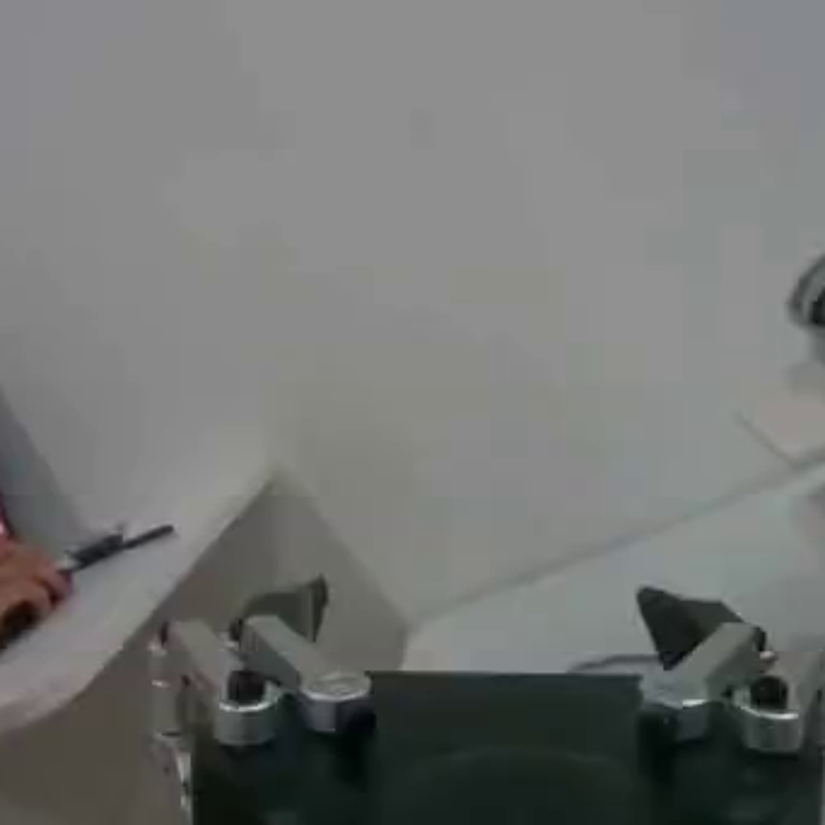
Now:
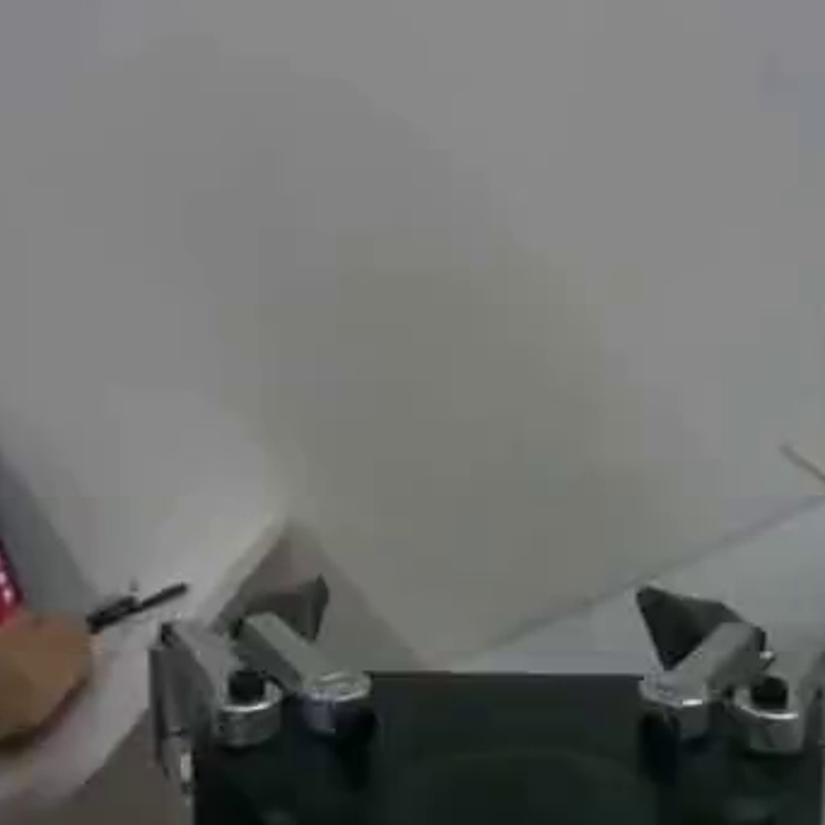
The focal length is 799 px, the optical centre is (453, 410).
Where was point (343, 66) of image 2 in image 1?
[345, 23]
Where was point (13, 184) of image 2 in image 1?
[15, 126]
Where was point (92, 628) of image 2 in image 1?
[77, 564]
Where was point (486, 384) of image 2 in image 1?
[471, 346]
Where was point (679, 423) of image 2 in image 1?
[656, 392]
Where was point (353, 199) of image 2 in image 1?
[349, 156]
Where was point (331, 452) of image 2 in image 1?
[318, 405]
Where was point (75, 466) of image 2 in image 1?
[69, 408]
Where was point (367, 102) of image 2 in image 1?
[367, 61]
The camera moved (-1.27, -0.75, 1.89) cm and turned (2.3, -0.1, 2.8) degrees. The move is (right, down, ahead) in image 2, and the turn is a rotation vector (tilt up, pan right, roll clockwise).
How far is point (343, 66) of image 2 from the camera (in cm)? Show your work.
Match in image 1: (345, 23)
Lens distortion: small
Without the rotation = (345, 23) rotated by (-2.3, 0.1, -2.8) degrees = (331, 67)
Shift in x = 331 - 343 = -12 px
Pixels from centre = 331 - 453 = -122 px
Depth = (focal length * move right - pixels from centre * move ahead) / shift = (799 * (-1.27) - (-122) * 1.89) / (-12) = (-1014.73 - (-230.58)) / (-12) = -784.15 / (-12) = 65.3 cm
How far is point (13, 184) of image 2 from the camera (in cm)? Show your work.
Match in image 1: (15, 126)
Lens distortion: small
Without the rotation = (15, 126) rotated by (-2.3, 0.1, -2.8) degrees = (10, 183)
Shift in x = 10 - 13 = -3 px, too small to triangulate
Estimated depth ≈ 73.2 cm
